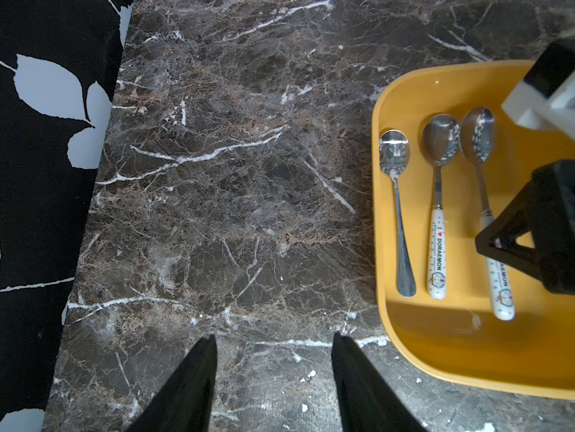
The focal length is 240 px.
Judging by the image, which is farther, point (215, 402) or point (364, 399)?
point (215, 402)

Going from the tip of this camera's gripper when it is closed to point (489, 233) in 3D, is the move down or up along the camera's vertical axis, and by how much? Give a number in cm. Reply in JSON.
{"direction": "up", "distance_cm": 3.5}

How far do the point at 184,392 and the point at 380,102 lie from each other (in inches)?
9.79

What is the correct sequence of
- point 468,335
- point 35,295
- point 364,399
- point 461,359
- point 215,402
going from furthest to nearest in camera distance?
point 35,295, point 215,402, point 468,335, point 461,359, point 364,399

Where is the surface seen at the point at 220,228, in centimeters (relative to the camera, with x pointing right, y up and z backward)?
(-8.5, -1.5, -29.8)

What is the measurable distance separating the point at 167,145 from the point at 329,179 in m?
0.231

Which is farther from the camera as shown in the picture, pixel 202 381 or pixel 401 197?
pixel 401 197

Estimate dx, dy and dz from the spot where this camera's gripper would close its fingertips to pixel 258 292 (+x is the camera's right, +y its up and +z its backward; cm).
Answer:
(-2.7, -3.4, -18.1)

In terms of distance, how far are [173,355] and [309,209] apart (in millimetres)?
224

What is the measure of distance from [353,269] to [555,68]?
0.665ft

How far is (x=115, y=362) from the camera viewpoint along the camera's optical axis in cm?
28.3

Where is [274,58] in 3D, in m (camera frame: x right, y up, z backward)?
(-0.019, 0.208, -0.335)

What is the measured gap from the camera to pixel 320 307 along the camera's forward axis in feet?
0.873

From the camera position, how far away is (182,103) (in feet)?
1.125

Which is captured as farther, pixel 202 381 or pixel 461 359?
pixel 461 359

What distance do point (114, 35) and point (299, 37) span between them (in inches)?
13.02

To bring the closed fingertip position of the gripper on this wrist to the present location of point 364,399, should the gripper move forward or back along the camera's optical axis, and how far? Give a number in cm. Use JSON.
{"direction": "back", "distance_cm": 2.8}

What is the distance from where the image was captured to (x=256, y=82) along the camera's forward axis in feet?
1.089

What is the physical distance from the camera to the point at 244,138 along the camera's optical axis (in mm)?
318

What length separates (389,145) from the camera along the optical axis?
0.265 meters

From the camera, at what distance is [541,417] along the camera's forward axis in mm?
227

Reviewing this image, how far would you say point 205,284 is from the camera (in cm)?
28.7

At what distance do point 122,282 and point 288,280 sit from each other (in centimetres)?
21.6

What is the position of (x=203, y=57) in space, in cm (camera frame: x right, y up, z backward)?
(-12.7, 22.5, -35.4)

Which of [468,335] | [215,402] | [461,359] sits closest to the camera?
[461,359]

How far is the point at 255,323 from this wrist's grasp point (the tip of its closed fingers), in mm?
189

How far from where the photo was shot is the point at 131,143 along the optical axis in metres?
0.342
